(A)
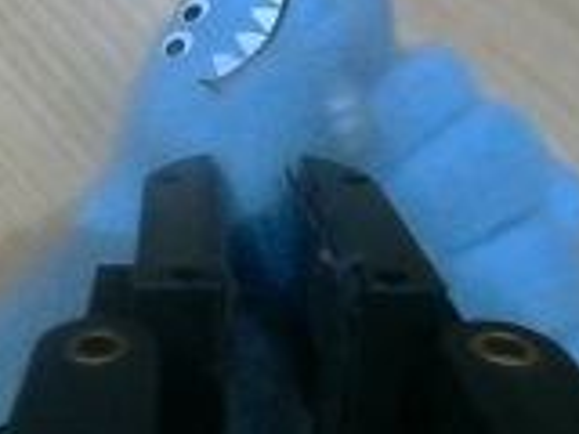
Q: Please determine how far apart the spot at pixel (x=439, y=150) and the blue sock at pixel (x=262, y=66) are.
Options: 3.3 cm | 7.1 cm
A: 3.3 cm
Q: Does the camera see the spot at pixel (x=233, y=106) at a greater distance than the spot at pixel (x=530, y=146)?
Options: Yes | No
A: No
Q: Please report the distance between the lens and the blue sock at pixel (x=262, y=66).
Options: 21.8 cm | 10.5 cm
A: 10.5 cm
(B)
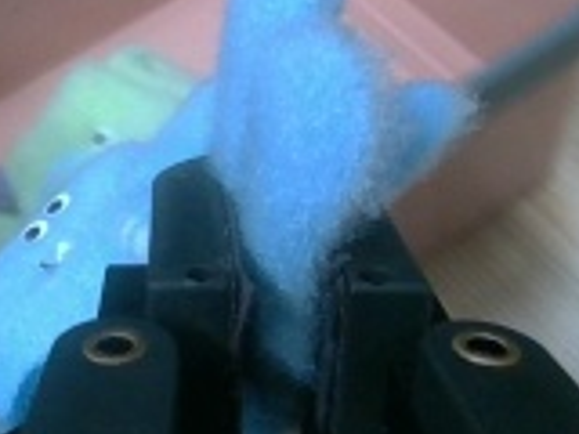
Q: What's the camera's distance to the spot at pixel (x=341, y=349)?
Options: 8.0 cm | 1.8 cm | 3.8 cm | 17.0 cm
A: 8.0 cm
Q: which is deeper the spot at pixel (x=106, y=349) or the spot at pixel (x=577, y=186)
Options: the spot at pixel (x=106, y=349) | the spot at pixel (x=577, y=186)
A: the spot at pixel (x=577, y=186)
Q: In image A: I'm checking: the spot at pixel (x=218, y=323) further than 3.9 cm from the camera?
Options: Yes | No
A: Yes
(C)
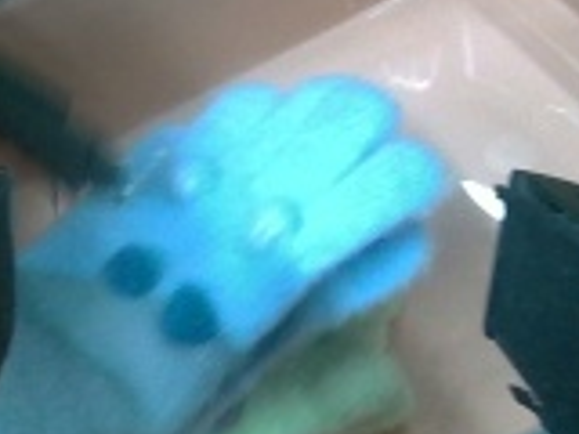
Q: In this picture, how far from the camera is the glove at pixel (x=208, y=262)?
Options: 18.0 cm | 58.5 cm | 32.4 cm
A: 18.0 cm
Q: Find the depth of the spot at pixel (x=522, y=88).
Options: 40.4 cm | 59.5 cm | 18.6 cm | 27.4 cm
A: 27.4 cm
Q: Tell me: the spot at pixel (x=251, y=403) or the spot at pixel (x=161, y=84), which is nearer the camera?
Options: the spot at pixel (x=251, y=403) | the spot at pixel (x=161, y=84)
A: the spot at pixel (x=251, y=403)
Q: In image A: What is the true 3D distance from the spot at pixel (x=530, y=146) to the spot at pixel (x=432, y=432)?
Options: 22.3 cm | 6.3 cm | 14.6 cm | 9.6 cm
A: 6.3 cm
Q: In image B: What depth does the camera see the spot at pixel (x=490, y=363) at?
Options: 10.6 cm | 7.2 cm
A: 7.2 cm
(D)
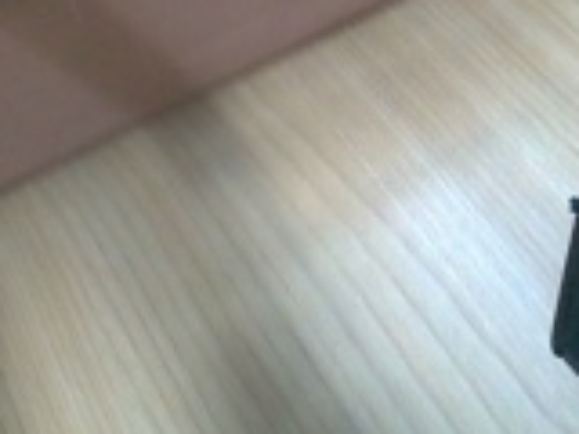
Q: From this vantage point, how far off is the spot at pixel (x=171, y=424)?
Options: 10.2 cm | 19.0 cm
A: 19.0 cm
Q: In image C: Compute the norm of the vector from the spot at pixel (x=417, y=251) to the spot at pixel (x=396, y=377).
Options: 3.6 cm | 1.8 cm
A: 3.6 cm
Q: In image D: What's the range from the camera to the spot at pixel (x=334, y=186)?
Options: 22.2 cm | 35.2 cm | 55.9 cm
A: 22.2 cm
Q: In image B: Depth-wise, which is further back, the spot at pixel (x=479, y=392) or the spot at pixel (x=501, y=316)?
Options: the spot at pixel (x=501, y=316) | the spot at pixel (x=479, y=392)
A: the spot at pixel (x=501, y=316)
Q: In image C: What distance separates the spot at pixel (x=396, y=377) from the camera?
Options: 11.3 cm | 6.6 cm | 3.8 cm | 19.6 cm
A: 19.6 cm
